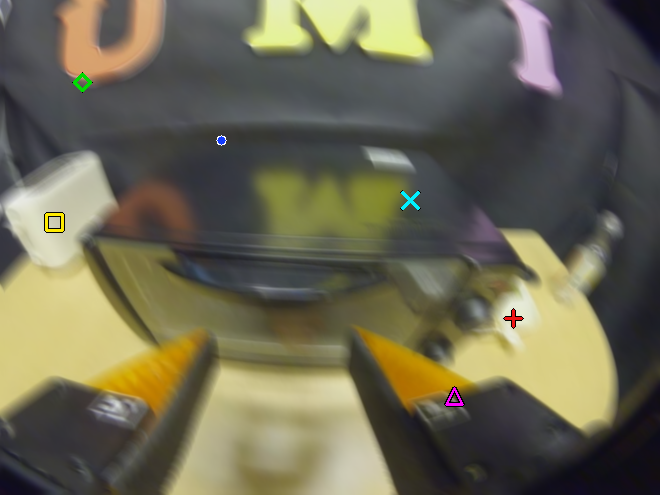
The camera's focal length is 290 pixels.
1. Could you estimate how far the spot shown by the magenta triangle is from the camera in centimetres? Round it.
The spot shown by the magenta triangle sits about 8 centimetres away.
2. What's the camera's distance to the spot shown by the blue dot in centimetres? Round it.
Depth: 49 centimetres.
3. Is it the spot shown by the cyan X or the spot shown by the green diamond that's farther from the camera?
I'd go with the spot shown by the green diamond.
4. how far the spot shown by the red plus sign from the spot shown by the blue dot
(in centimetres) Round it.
Around 62 centimetres, point to point.
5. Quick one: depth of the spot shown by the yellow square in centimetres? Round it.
29 centimetres, roughly.
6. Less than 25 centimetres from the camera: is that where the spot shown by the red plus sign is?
no
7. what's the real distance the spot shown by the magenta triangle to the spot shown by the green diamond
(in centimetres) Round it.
Around 78 centimetres.
